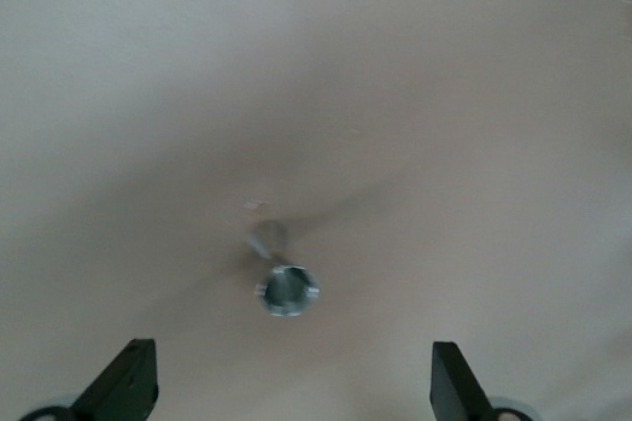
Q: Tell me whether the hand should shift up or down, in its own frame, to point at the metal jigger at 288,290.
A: You'd move down.
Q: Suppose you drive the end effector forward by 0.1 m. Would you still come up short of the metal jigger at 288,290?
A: yes
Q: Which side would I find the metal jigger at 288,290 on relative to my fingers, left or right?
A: Should be left.
